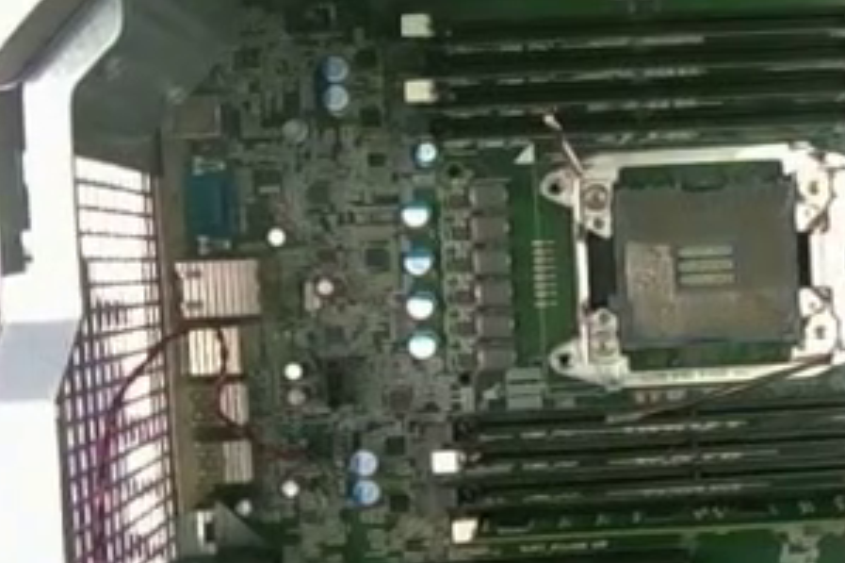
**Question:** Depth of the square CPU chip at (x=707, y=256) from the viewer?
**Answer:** approximately 358 millimeters

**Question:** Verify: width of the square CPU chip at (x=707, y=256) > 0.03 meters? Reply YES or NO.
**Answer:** YES

